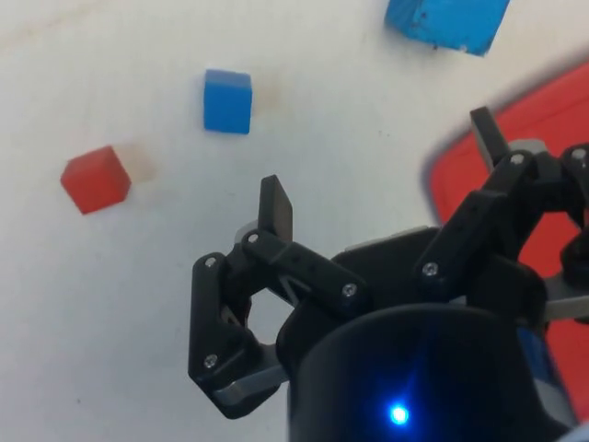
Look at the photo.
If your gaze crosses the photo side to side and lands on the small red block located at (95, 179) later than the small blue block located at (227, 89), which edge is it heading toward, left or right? left
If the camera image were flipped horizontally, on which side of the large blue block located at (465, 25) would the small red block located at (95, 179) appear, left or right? right
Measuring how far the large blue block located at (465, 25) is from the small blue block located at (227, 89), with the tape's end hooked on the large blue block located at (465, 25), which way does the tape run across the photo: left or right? left
